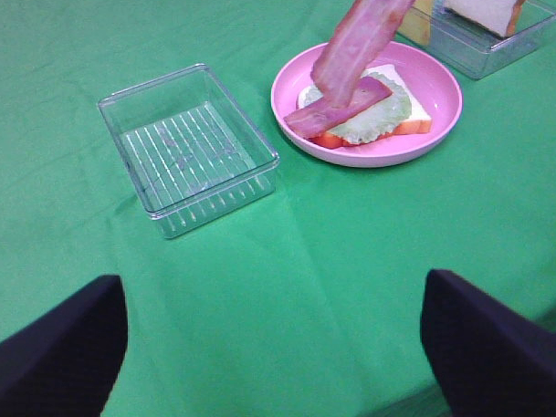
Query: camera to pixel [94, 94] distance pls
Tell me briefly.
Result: The camera is separated from pixel [94, 94] by 58.2 cm.
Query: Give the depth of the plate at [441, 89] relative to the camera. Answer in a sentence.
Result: By my estimate, the plate at [441, 89] is 52.0 cm from the camera.
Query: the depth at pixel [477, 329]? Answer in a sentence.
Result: The distance between the camera and pixel [477, 329] comes out to 9.5 cm.
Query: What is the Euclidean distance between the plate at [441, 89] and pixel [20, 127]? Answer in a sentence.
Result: As the crow flies, the plate at [441, 89] to pixel [20, 127] is 50.7 cm.
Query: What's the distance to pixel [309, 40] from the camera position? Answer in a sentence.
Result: Relative to the camera, pixel [309, 40] sits at a depth of 63.1 cm.
